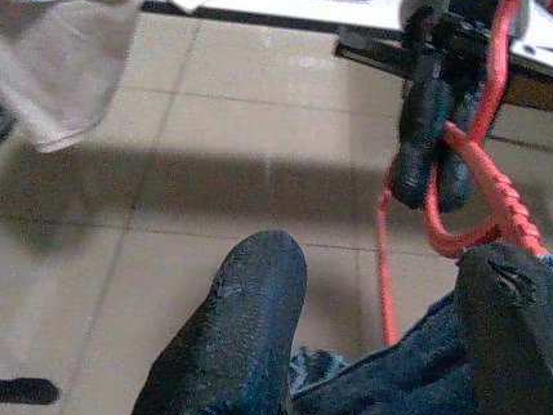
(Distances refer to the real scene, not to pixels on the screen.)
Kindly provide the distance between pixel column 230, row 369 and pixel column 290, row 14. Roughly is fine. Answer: Approximately 639 millimetres
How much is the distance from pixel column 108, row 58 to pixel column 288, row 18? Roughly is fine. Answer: Approximately 225 millimetres
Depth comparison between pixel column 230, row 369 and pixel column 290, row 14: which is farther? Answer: Pixel column 290, row 14
